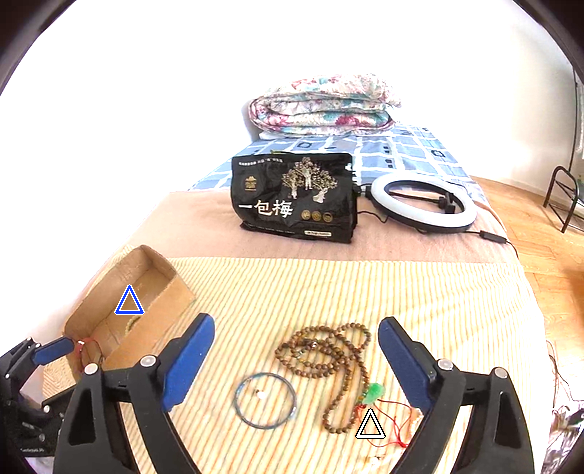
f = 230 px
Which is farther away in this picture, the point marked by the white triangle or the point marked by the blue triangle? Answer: the point marked by the blue triangle
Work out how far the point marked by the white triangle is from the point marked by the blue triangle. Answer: 17.5 inches
